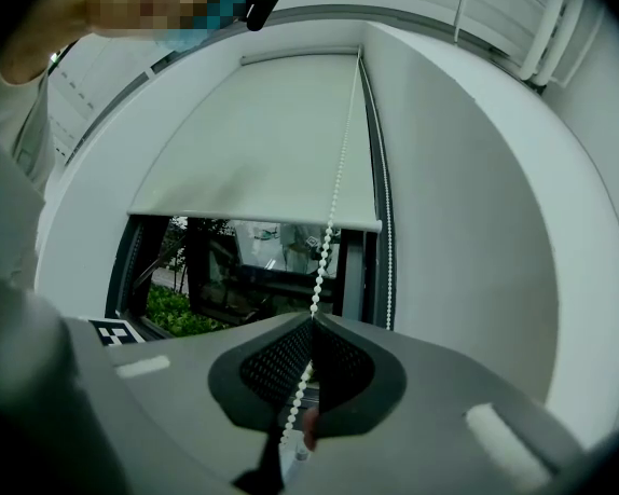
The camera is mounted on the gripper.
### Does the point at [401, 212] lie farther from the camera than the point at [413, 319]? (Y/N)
Y

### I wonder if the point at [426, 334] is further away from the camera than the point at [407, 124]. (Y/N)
N

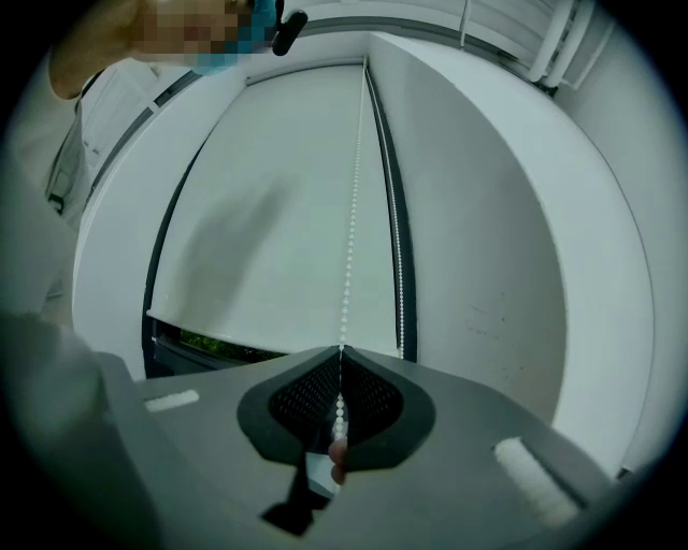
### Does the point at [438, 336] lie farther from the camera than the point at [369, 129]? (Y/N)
N

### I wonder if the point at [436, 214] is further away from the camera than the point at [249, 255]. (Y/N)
N

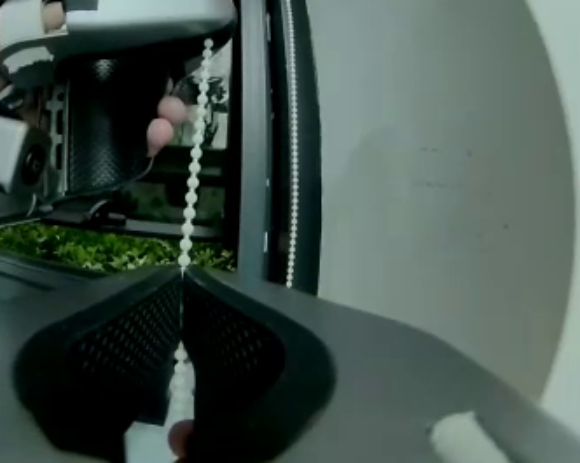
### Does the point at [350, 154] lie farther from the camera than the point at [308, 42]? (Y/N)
N

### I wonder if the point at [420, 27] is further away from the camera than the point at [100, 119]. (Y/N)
Y

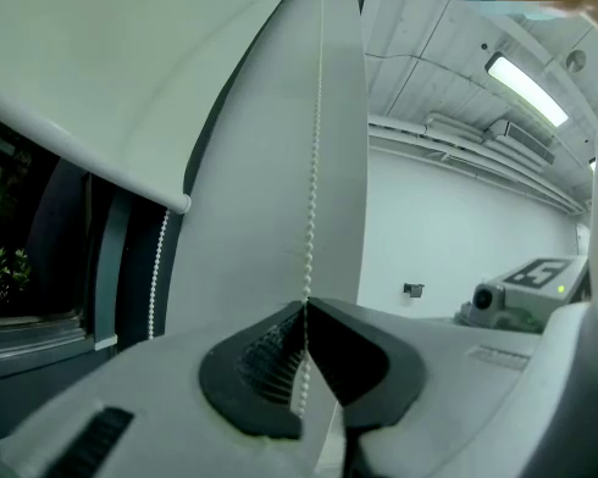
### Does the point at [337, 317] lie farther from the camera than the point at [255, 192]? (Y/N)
N

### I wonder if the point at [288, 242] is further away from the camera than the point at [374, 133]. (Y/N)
N

